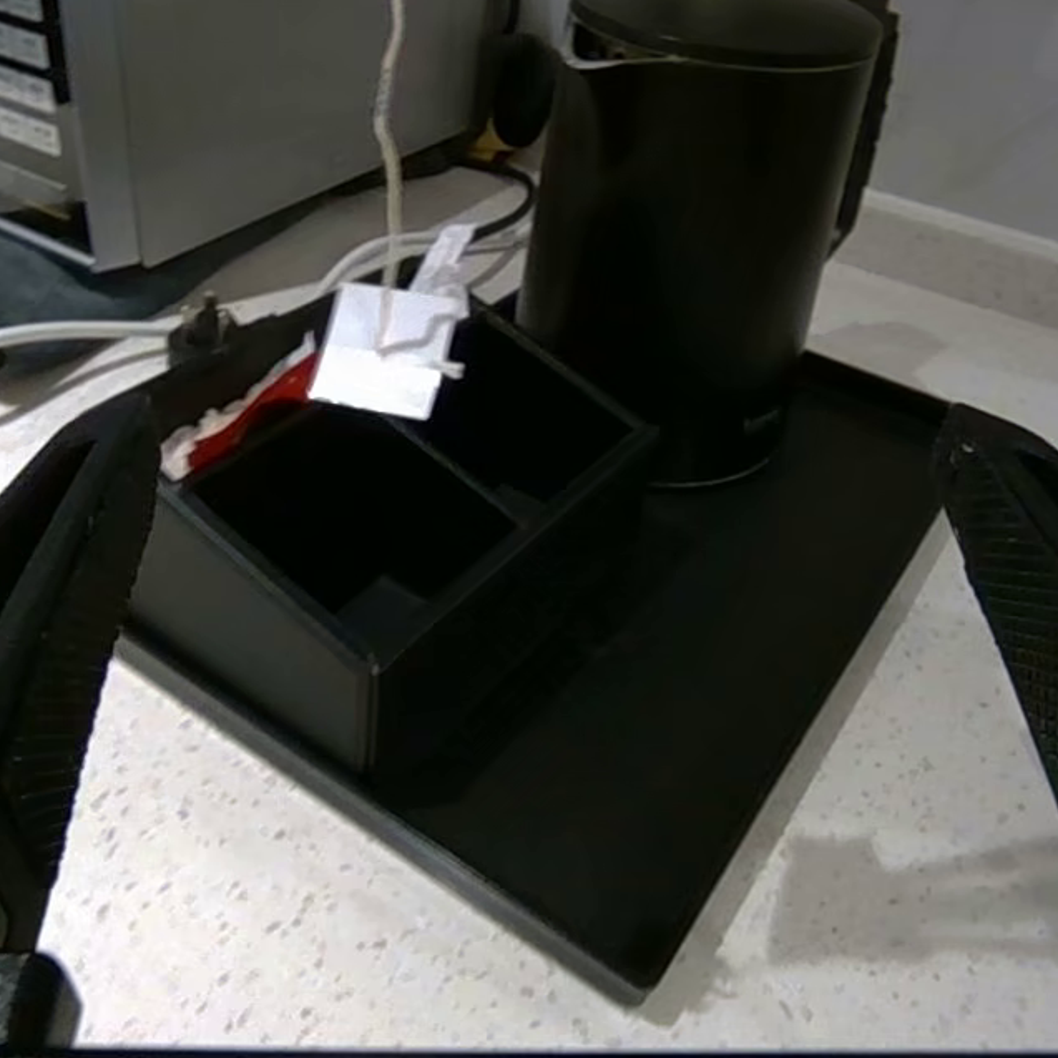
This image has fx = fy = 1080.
If I'm looking into the lens and want the kettle at (721,88) moved next to the white tag at (382,374), do I move it to my left or right?
a. left
b. right
b.
Sorting the image centre and the kettle at (721,88) by x ascending, which comes first, the object or the centre?
a. the centre
b. the object
a.
